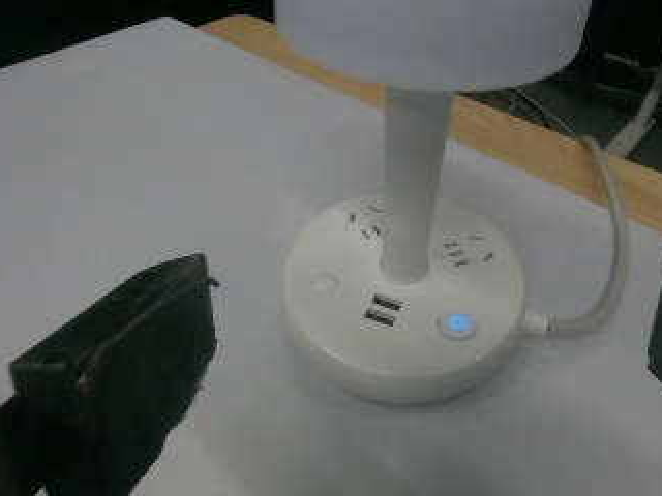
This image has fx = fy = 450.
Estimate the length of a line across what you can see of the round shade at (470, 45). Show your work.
True span ≈ 7.5 cm
Edges: (292, 45), (578, 45)
Apparent span = 578 - 292 = 286 px
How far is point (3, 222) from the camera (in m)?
0.271
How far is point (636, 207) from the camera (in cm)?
33.5
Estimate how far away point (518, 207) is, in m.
0.295
